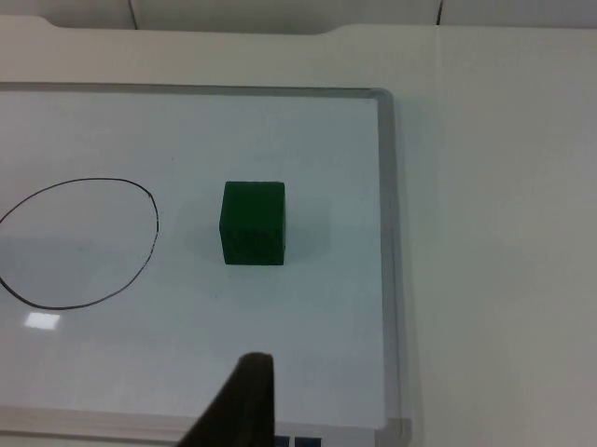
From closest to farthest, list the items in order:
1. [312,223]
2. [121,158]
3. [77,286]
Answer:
[77,286]
[312,223]
[121,158]

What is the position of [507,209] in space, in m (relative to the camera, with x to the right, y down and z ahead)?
(0.186, -0.026, 0.507)

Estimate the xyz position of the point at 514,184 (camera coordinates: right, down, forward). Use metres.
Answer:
(0.199, -0.051, 0.526)

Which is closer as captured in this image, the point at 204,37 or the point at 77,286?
the point at 77,286

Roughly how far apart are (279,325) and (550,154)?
31.8 centimetres

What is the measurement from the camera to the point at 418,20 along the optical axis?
720 millimetres

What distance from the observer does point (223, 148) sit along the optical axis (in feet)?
1.869

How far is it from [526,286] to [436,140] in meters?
0.185

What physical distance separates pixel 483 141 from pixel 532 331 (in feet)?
0.716

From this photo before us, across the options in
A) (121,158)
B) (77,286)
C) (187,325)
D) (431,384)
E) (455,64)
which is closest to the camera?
(431,384)

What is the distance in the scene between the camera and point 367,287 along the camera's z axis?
0.455m

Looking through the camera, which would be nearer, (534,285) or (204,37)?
(534,285)

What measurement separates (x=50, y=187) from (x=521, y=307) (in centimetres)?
43.1

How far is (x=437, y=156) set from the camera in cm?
55.5

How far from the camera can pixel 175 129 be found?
0.590 meters

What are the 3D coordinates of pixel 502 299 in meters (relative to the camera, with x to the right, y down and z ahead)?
(0.160, 0.047, 0.446)

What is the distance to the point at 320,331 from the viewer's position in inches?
16.97

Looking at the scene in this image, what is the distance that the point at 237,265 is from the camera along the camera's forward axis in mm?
473

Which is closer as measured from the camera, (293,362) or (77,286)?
(293,362)

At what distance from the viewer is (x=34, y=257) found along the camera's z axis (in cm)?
48.8

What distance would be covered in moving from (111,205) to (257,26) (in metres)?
0.356

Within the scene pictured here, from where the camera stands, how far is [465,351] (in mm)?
418

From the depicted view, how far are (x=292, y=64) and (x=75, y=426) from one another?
456mm
